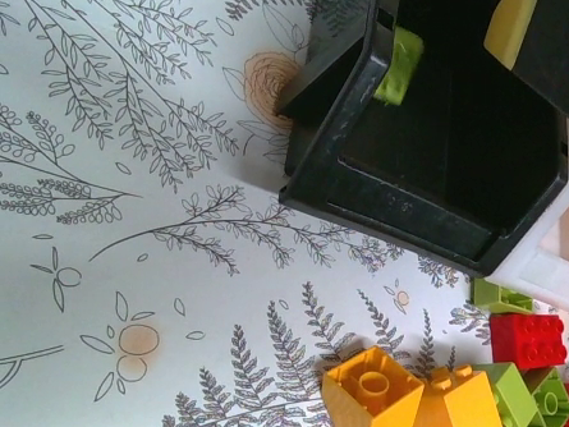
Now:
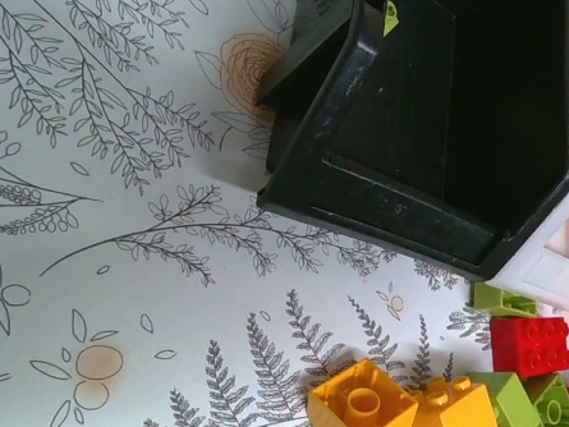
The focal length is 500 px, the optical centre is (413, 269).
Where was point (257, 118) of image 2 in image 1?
[276, 127]
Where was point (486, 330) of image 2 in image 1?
[486, 326]
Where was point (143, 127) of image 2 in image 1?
[178, 133]
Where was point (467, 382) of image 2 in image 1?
[468, 370]
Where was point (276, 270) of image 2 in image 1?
[294, 263]
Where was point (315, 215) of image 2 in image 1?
[330, 211]
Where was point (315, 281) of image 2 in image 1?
[328, 275]
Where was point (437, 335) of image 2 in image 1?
[440, 329]
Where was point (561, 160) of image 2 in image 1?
[552, 164]
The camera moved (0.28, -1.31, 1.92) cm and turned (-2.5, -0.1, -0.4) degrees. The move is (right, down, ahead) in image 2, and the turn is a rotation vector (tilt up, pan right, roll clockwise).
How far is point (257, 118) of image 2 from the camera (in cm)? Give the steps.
Same point in image 1: (276, 127)
Lens distortion: small
Corrected for the turn = (276, 127) rotated by (2.5, 0.1, 0.4) degrees = (276, 102)
Parallax in x = 276 - 257 = 19 px
Pixels from centre = 276 - 413 = -137 px
Depth = (focal length · move right - pixels from centre · move ahead) / parallax = (500 · 0.28 - (-137) · 1.92) / 19 = (140 - (-263.04)) / 19 = 403.04 / 19 = 21.2 cm
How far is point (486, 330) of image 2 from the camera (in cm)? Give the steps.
Same point in image 1: (486, 326)
Lens distortion: small
Corrected for the turn = (486, 326) rotated by (2.5, 0.1, 0.4) degrees = (486, 305)
Parallax in y = 305 - 330 = -25 px
Pixels from centre = 305 - 269 = 36 px
Depth = (focal length · move down - pixels from centre · move ahead) / parallax = (500 · (-1.31) - 36 · 1.92) / (-25) = (-655 - 69.12) / (-25) = -724.12 / (-25) = 29.0 cm
